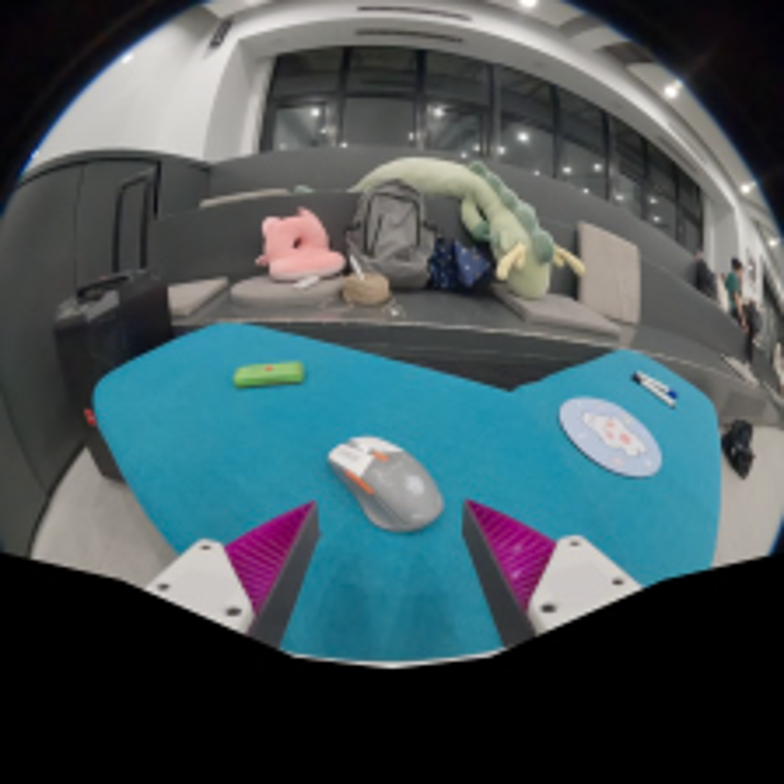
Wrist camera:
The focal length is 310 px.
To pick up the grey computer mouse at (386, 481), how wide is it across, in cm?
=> 6.0 cm.
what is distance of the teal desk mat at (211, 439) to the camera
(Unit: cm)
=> 32.7 cm.
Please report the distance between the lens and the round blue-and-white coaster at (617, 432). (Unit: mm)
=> 376 mm.
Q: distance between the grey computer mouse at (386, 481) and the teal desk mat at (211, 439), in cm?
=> 22.9 cm.
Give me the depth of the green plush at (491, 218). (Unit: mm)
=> 1021 mm.
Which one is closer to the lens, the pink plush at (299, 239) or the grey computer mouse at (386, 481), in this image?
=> The grey computer mouse.
